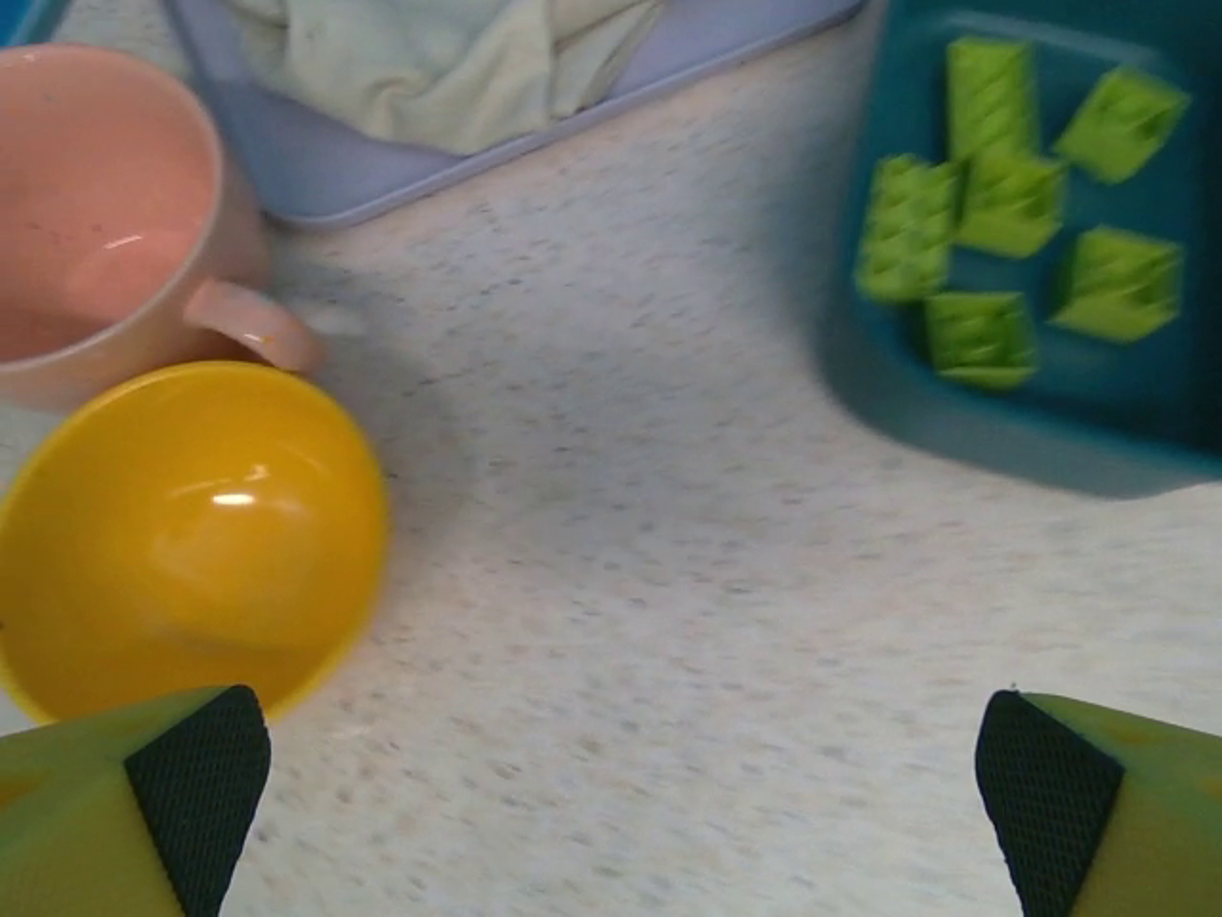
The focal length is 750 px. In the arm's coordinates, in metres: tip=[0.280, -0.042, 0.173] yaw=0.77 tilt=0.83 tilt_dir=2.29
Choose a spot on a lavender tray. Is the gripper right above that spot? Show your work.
Lavender tray: at (382, 172)
Going straight down, the gripper lands at: (596, 734)
Gap right in the picture ≈ -0.093 m
Gap up in the picture ≈ 0.219 m
Picture right, in the arm's axes = (cos(yaw), sin(yaw)) = (cos(0.77), sin(0.77)) = (0.718, 0.696)
Picture up, in the arm's axes = (-sin(yaw), cos(yaw)) = (-0.696, 0.718)
Move = gap right · picture right + gap up · picture up = -0.093 · (0.718, 0.696) + 0.219 · (-0.696, 0.718) = (-0.219, 0.093) m
Goal = tip + move = (0.280, -0.042) + (-0.219, 0.093) = (0.061, 0.051) m
Length of the move = √((-0.219)² + 0.093²) = 0.238 m
Lined up (within 0.02 m)? 0.238 ≥ 0.02, so no
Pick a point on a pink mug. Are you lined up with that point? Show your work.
Pink mug: at (96, 211)
Going straight down, the gripper lands at: (596, 734)
Gap right in the picture ≈ -0.186 m
Gap up in the picture ≈ 0.176 m
Picture right, in the arm's axes = (cos(yaw), sin(yaw)) = (cos(0.77), sin(0.77)) = (0.718, 0.696)
Picture up, in the arm's axes = (-sin(yaw), cos(yaw)) = (-0.696, 0.718)
Move = gap right · picture right + gap up · picture up = -0.186 · (0.718, 0.696) + 0.176 · (-0.696, 0.718) = (-0.256, -0.003) m
Goal = tip + move = (0.280, -0.042) + (-0.256, -0.003) = (0.024, -0.045) m
Length of the move = √((-0.256)² + (-0.003)²) = 0.256 m
Lined up (within 0.02 m)? 0.256 ≥ 0.02, so no
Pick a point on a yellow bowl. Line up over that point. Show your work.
Yellow bowl: at (182, 535)
Going straight down, the gripper lands at: (596, 734)
Gap right in the picture ≈ -0.137 m
Gap up in the picture ≈ 0.059 m
Picture right, in the arm's axes = (cos(yaw), sin(yaw)) = (cos(0.77), sin(0.77)) = (0.718, 0.696)
Picture up, in the arm's axes = (-sin(yaw), cos(yaw)) = (-0.696, 0.718)
Move = gap right · picture right + gap up · picture up = -0.137 · (0.718, 0.696) + 0.059 · (-0.696, 0.718) = (-0.139, -0.053) m
Goal = tip + move = (0.280, -0.042) + (-0.139, -0.053) = (0.141, -0.095) m
Length of the move = √((-0.139)² + (-0.053)²) = 0.149 m
Lined up before moving (within 0.02 m)? 0.149 ≥ 0.02, so no
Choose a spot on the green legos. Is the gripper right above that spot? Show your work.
Green legos: at (1001, 230)
Going straight down, the gripper lands at: (596, 734)
Gap right in the picture ≈ 0.155 m
Gap up in the picture ≈ 0.184 m
Picture right, in the arm's axes = (cos(yaw), sin(yaw)) = (cos(0.77), sin(0.77)) = (0.718, 0.696)
Picture up, in the arm's axes = (-sin(yaw), cos(yaw)) = (-0.696, 0.718)
Move = gap right · picture right + gap up · picture up = 0.155 · (0.718, 0.696) + 0.184 · (-0.696, 0.718) = (-0.017, 0.240) m
Goal = tip + move = (0.280, -0.042) + (-0.017, 0.240) = (0.263, 0.198) m
Length of the move = √((-0.017)² + 0.240²) = 0.241 m
Lined up (within 0.02 m)? 0.241 ≥ 0.02, so no
